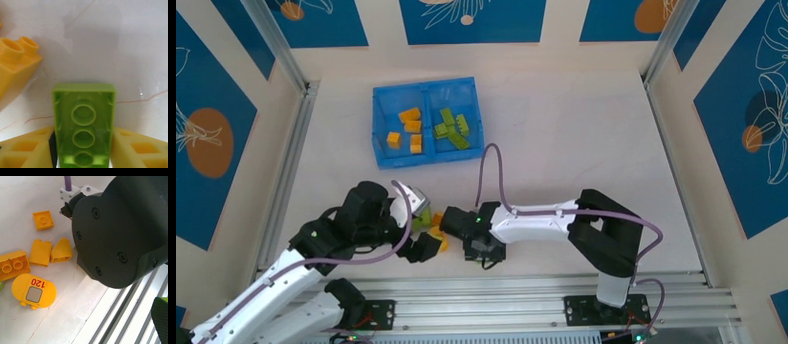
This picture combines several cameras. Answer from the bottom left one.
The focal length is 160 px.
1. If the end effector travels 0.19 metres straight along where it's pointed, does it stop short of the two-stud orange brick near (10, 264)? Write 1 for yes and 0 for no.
0
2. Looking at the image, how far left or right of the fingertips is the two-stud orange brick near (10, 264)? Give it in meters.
left by 0.091 metres
